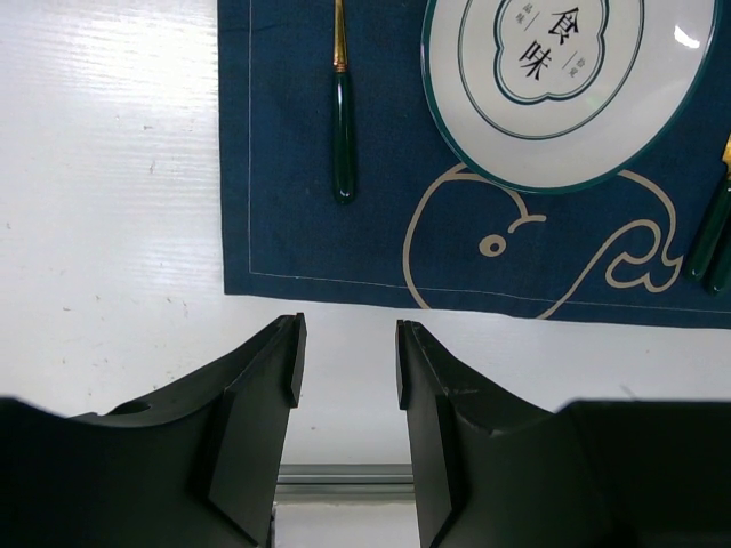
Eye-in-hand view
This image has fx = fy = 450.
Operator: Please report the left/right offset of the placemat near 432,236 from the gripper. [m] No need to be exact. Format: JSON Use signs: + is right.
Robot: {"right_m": 0.05}
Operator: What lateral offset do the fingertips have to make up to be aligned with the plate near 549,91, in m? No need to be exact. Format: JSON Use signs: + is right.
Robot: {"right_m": 0.12}
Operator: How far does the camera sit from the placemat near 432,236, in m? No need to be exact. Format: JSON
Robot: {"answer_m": 0.33}
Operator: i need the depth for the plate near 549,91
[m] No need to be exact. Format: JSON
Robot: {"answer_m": 0.29}
